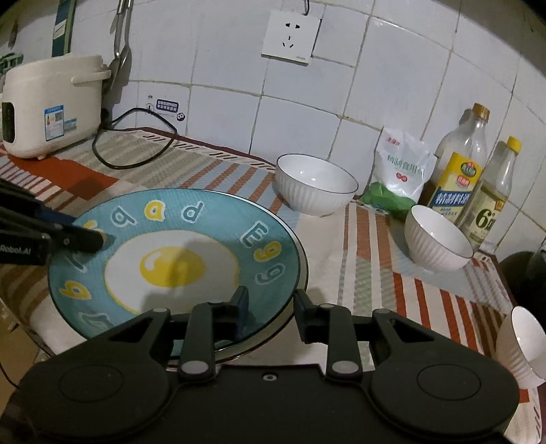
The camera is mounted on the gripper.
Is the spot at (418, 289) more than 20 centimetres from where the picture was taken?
Yes.
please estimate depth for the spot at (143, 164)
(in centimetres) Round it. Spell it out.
Thirty-nine centimetres.
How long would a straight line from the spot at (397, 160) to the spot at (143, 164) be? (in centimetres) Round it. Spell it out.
Forty-four centimetres.
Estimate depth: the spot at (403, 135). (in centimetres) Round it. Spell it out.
Thirty-eight centimetres.
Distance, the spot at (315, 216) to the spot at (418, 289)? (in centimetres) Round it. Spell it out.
Seventeen centimetres.
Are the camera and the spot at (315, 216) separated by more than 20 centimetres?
Yes.
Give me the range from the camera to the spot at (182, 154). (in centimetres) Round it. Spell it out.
Forty-four centimetres.
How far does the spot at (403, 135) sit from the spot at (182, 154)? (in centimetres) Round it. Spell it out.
Forty centimetres.
